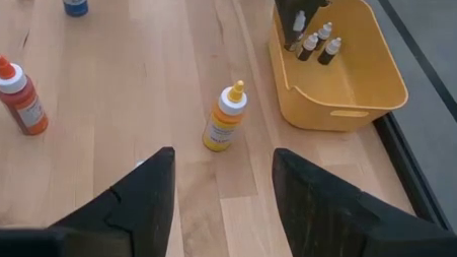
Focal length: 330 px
<question>Which side of the frame should the arm head for if it wants to touch the orange bottle @ (14, 86): right or left?</question>
<answer>Left</answer>
<question>To set a block down between the yellow bottle @ (226, 117) and the orange bottle @ (14, 86) in the image, which side of the yellow bottle @ (226, 117) should it go on, right or left?</question>
<answer>Left</answer>
<question>Where would the yellow bin @ (338, 94) land, top or bottom, once the image is given a quarter-turn counterclockwise?</question>
<answer>Top</answer>
